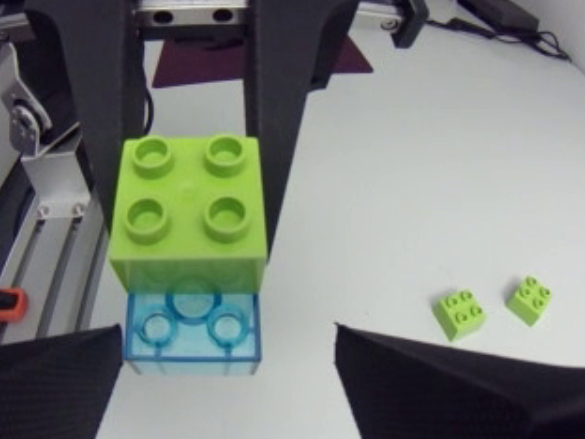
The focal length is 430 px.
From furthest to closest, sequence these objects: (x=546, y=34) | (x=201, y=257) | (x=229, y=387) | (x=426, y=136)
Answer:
(x=546, y=34) → (x=426, y=136) → (x=229, y=387) → (x=201, y=257)

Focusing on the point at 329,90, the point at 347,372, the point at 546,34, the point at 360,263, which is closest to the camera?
the point at 347,372

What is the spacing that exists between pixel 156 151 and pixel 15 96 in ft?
0.929

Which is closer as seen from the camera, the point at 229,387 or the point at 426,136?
the point at 229,387

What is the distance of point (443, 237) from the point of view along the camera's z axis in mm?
400

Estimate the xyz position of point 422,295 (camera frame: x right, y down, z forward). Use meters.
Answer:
(0.113, 0.064, 0.352)

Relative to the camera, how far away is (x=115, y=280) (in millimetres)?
356

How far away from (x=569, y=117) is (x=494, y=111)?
0.161 metres

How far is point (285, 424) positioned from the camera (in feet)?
0.894

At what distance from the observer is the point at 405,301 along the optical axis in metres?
0.348

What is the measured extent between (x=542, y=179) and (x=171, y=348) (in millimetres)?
520

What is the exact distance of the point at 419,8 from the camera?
133mm

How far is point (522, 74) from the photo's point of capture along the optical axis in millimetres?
693

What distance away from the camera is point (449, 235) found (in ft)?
1.318

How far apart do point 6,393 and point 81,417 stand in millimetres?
32

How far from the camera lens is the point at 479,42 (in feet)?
2.596

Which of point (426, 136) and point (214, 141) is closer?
point (214, 141)

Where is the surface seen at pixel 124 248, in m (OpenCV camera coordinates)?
(-0.034, 0.006, 0.081)

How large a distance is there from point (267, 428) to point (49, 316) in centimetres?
18.6

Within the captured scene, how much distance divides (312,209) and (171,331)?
0.338 meters

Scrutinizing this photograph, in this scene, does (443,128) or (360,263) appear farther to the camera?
(443,128)

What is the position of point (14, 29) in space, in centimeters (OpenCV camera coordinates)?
(-9.3, -6.7, 11.3)

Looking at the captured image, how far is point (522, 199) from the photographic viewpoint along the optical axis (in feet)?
1.451
